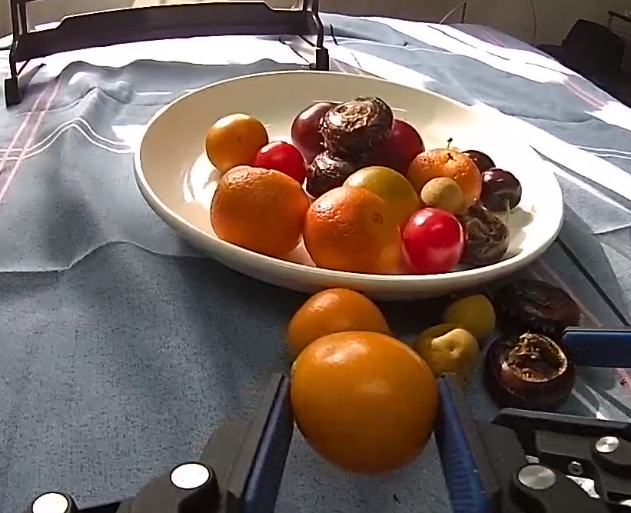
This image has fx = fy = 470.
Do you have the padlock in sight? nope
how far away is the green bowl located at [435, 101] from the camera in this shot green bowl not found
